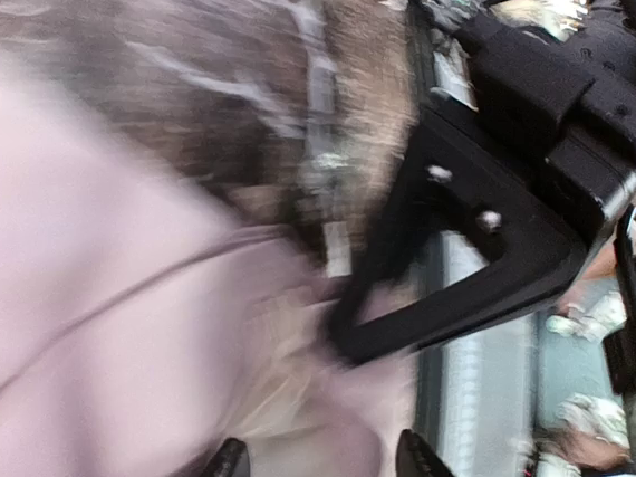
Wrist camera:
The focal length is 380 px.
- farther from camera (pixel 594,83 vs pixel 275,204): pixel 275,204
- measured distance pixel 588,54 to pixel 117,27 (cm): 14
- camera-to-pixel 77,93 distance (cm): 8
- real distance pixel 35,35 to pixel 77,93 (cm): 2
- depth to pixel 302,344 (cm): 13
